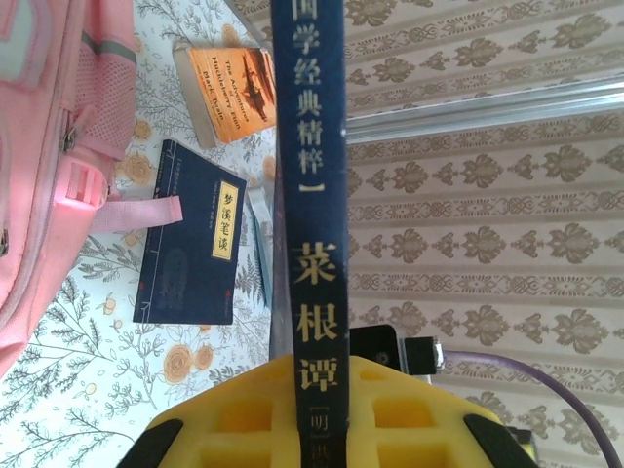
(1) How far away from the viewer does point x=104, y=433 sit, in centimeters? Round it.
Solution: About 32cm.
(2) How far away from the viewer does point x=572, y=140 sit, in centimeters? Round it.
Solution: About 66cm.
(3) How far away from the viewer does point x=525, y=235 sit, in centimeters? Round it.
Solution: About 65cm.
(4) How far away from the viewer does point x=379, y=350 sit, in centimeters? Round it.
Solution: About 24cm.
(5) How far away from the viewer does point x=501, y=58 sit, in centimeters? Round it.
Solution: About 60cm.
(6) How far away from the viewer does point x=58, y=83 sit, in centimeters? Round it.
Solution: About 24cm.
